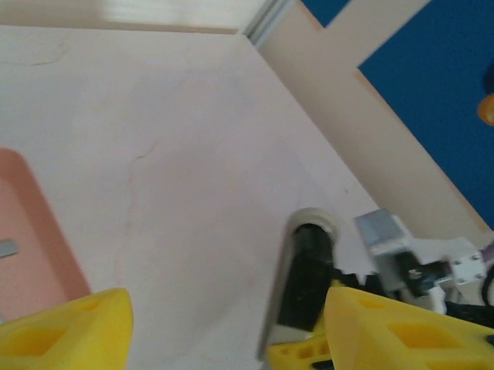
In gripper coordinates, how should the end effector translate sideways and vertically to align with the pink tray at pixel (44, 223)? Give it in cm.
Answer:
To center the pink tray at pixel (44, 223) on the tool axis, the gripper moves 16.2 cm left and 9.1 cm down.
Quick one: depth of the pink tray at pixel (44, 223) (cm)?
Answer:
The camera is 29.5 cm from the pink tray at pixel (44, 223).
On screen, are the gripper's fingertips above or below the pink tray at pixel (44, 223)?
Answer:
The gripper's fingertips appear below the pink tray at pixel (44, 223) in the photo.
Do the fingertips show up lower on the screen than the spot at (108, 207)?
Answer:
Yes.
